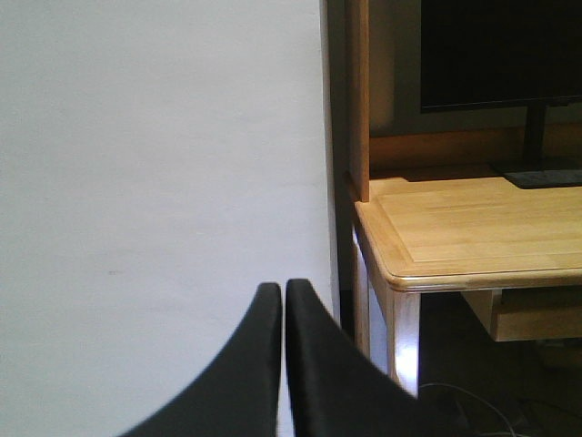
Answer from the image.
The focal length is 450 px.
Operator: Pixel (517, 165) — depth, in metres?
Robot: 0.982 m.
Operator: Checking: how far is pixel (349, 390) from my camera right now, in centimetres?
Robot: About 7.0 cm.
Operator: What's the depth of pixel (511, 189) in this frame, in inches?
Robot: I'd say 33.8 in.
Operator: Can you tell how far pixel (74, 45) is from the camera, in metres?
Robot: It's about 0.773 m away.
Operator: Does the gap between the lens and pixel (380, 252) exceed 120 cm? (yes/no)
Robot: No
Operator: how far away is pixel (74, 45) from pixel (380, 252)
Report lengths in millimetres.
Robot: Looks like 612 mm.
